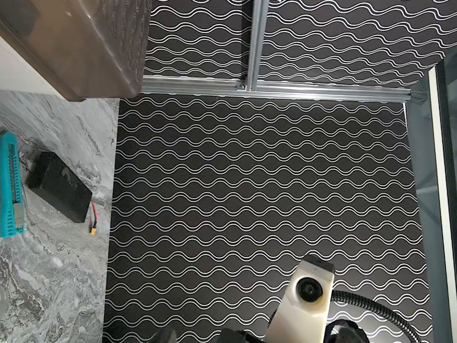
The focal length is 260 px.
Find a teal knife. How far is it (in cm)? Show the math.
Position in the image: (10, 186)
Edges: (11, 132), (11, 236)
Span in the image = 236 - 132 = 104 px
Real span ≈ 14.4 cm
Depth = focal length * real span / span in the image = 260 * 14.4 / 104 = 36.0 cm
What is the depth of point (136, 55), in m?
0.307
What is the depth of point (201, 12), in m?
0.596
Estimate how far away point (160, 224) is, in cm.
76.3
